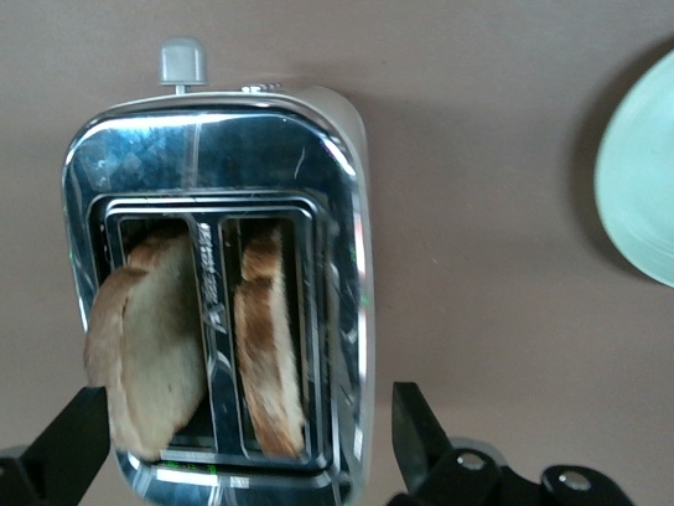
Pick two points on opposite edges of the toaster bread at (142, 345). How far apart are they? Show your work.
Real span ≈ 10.3 cm
Edges: (131, 252), (156, 458)
Apparent span = sqrt((156 - 131)^2 + (458 - 252)^2) = 208 px
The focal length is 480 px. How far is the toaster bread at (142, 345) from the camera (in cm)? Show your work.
Depth = focal length * real span / apparent span = 480 * 10.3 / 208 = 23.8 cm
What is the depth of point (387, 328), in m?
0.428
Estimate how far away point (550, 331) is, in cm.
40.6
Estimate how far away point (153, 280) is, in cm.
22.9
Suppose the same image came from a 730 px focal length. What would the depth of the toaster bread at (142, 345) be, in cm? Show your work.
Depth = focal length * real span / apparent span = 730 * 10.3 / 208 = 36.1 cm
